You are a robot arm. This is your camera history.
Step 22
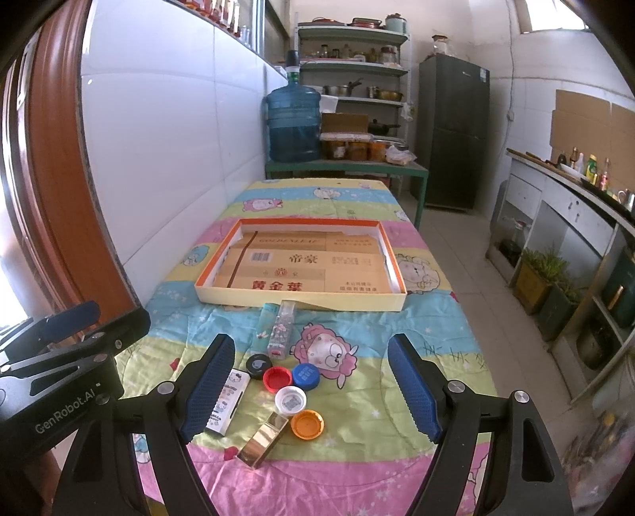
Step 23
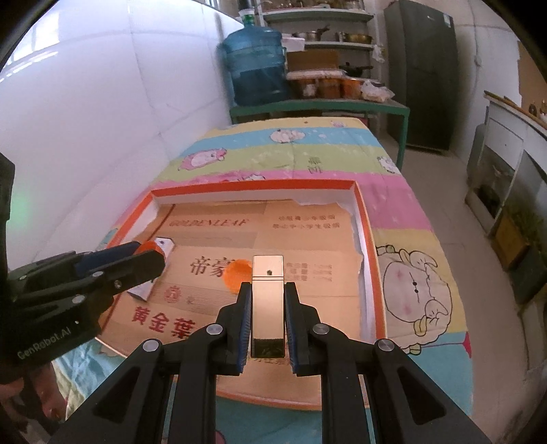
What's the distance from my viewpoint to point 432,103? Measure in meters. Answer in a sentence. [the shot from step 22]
Point 432,103 is at a depth of 1.494 metres.
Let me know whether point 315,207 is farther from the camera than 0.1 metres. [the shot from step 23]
yep
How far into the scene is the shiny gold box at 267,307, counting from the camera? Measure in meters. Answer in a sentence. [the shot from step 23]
Relative to the camera, the shiny gold box at 267,307 sits at a depth of 0.108 metres.
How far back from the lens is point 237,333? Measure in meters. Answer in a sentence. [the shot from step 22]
As far as I can tell, point 237,333 is 0.302 metres from the camera.
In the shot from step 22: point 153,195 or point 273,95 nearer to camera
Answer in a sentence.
Between point 273,95 and point 153,195, the nearer to the camera turns out to be point 153,195.
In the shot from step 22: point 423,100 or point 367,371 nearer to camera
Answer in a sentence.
Depth-wise, of point 423,100 and point 367,371, the nearer is point 367,371.
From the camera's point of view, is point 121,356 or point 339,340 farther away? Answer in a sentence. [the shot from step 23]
Between point 339,340 and point 121,356, the more distant from the lens is point 121,356.
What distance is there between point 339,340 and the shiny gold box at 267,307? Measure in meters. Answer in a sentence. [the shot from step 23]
distance from point 339,340 to the shiny gold box at 267,307 is roughly 0.046 metres
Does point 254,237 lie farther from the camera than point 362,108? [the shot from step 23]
nope
